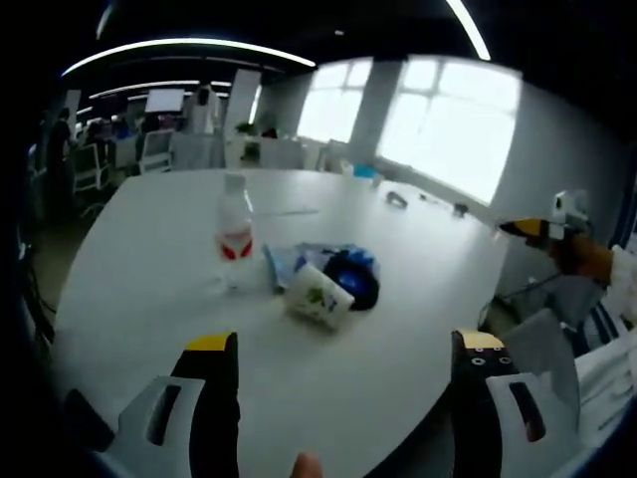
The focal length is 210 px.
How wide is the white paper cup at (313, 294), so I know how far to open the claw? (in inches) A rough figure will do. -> The white paper cup at (313, 294): about 2in.
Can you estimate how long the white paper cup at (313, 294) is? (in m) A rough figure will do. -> Maybe 0.08m.
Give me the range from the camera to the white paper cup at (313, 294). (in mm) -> Approximately 271mm.
